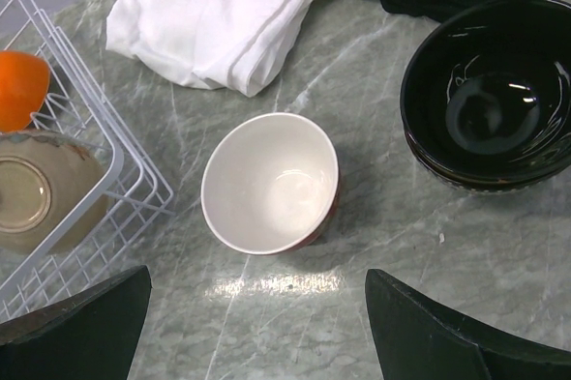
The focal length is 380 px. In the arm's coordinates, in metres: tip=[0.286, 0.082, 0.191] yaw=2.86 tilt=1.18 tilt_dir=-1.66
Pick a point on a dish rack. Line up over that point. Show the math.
Dish rack: at (32, 284)
Spot straight below the gripper: (358, 305)
Error right in the picture: about -0.401 m
Error up in the picture: about 0.035 m
Picture right, in the arm's axes = (cos(yaw), sin(yaw)) = (cos(2.86), sin(2.86)) = (-0.961, 0.278)
Picture up, in the arm's axes = (-sin(yaw), cos(yaw)) = (-0.278, -0.961)
Move = error right * picture right + error up * picture up = -0.401 * (-0.961, 0.278) + 0.035 * (-0.278, -0.961) = (0.376, -0.145) m
Target = tip + move = (0.286, 0.082) + (0.376, -0.145) = (0.662, -0.063) m
Distance to move = sqrt(0.376^2 + (-0.145)^2) = 0.403 m
Lined up to begin with (within 0.02 m)? 0.403 >= 0.02, so no
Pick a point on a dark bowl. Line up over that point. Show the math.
Dark bowl: at (486, 89)
Spot straight below the gripper: (358, 305)
Error right in the picture: about 0.108 m
Error up in the picture: about 0.139 m
Picture right, in the arm's axes = (cos(yaw), sin(yaw)) = (cos(2.86), sin(2.86)) = (-0.961, 0.278)
Picture up, in the arm's axes = (-sin(yaw), cos(yaw)) = (-0.278, -0.961)
Move = error right * picture right + error up * picture up = 0.108 * (-0.961, 0.278) + 0.139 * (-0.278, -0.961) = (-0.142, -0.104) m
Target = tip + move = (0.286, 0.082) + (-0.142, -0.104) = (0.144, -0.022) m
Distance to move = sqrt((-0.142)^2 + (-0.104)^2) = 0.176 m
Lined up to begin with (within 0.02 m)? 0.176 >= 0.02, so no
